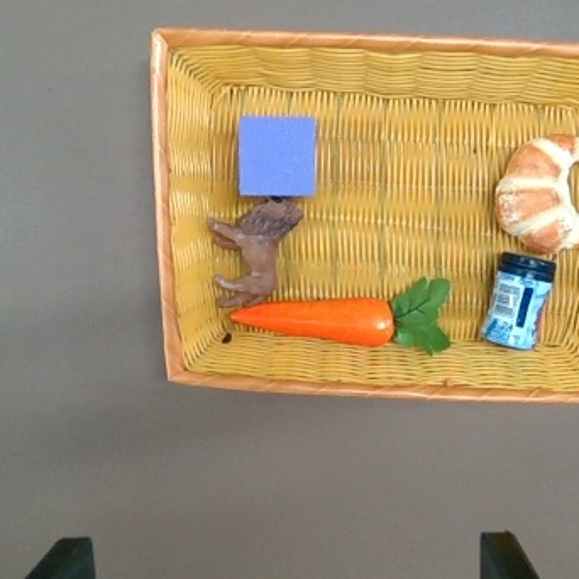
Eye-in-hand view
Q1. Advance the TCP 0.71 metres along its approach direction: would it remain short of the croissant?
A1. No

Q2. in the cam frame, jaws up or down toward the croissant
Reply in plain English.
A2. Move up in the image.

Q3. Would the gripper have to move left or right to meet the croissant? Reply in plain English.
A3. Hmm, right.

